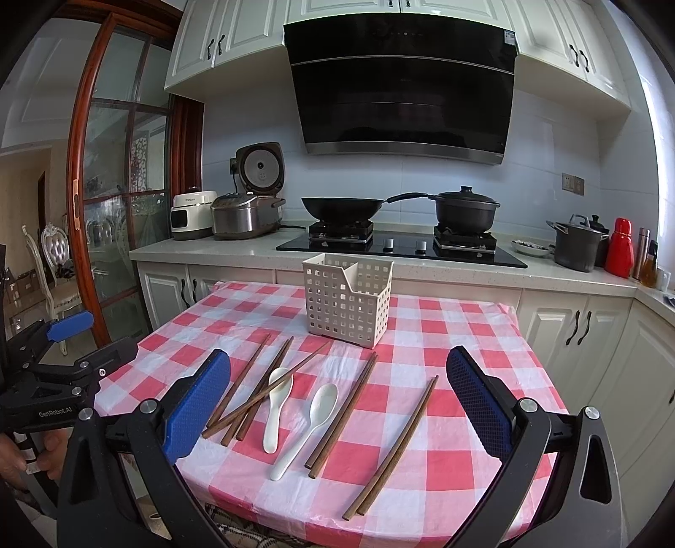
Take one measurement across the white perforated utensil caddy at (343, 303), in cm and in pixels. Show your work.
Actual size ≈ 16.1 cm
Edge pixels: (340, 338), (349, 256)
Apparent size = sqrt((349 - 340)^2 + (338 - 256)^2) = 82 px
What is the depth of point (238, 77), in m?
0.944
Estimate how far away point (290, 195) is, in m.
1.279
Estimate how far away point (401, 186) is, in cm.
114.5
